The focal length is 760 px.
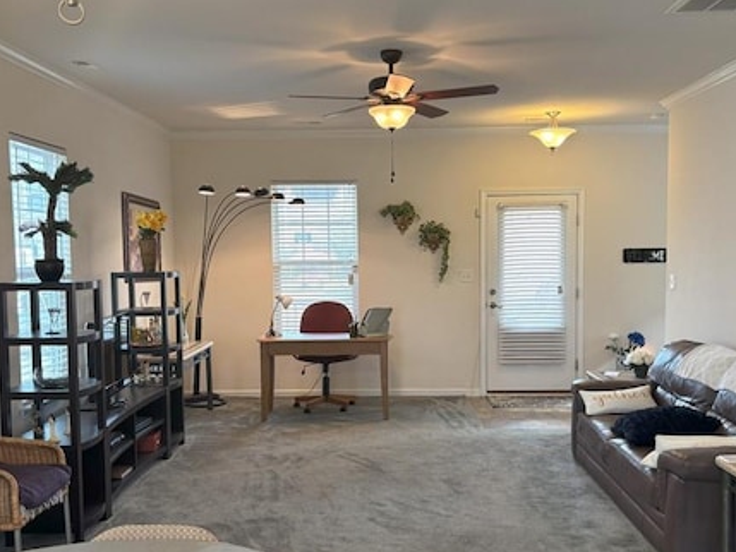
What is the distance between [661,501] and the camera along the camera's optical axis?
352 centimetres

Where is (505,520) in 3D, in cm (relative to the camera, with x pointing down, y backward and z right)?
(134, -410, 75)

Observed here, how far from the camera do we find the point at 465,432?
615 cm

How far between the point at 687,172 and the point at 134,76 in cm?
407

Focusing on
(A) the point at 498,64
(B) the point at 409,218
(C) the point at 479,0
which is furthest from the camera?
(B) the point at 409,218

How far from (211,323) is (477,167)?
3.13 m

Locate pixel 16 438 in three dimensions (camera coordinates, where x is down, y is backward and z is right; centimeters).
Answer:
(86, -400, -187)

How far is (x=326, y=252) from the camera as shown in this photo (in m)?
7.80

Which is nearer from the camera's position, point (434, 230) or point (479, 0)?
point (479, 0)

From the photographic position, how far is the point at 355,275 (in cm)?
777

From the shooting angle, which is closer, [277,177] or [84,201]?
[84,201]

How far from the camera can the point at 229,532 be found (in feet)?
12.9

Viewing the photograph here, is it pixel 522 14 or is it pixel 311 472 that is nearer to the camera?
pixel 522 14

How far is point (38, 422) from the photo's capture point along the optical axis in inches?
163

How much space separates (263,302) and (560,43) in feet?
14.0

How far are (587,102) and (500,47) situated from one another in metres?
2.06

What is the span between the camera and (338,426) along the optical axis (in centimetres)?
648

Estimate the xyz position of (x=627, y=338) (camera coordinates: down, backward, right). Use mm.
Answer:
(645, -7753, 2649)

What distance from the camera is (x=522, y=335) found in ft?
25.4

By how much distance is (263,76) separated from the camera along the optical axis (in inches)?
205

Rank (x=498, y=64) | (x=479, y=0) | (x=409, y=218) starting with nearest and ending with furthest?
(x=479, y=0)
(x=498, y=64)
(x=409, y=218)

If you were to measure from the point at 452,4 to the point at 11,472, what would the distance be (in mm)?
3032

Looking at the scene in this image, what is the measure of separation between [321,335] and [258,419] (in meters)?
0.97
